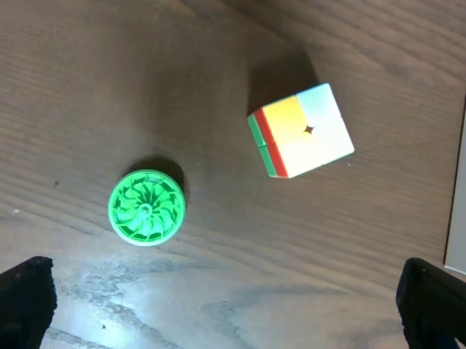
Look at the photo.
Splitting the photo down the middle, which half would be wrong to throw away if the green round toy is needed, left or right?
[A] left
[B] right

[A] left

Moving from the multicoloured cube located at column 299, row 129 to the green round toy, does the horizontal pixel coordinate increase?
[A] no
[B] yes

[A] no

